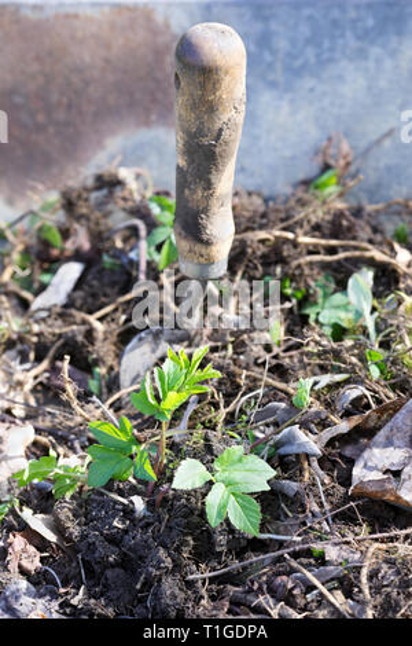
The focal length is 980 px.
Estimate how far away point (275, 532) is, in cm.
48.6
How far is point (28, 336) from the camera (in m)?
0.641
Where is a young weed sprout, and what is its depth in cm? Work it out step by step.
Pixel: (138, 457)
Opposite edges: (30, 462), (272, 470)
Size in pixels = sqrt((272 - 30)^2 + (470 - 462)^2) = 242 px
True size: about 12.0 cm
Depth = focal length * true size / size in pixels = 980 * 12.0 / 242 = 48.6 cm
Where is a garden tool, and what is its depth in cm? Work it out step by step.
Pixel: (208, 146)
Opposite edges: (202, 278), (213, 22)
Size in pixels = sqrt((213 - 202)^2 + (278 - 22)^2) = 256 px
True size: about 12.8 cm
Depth = focal length * true size / size in pixels = 980 * 12.8 / 256 = 49.0 cm
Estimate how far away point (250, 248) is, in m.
0.643
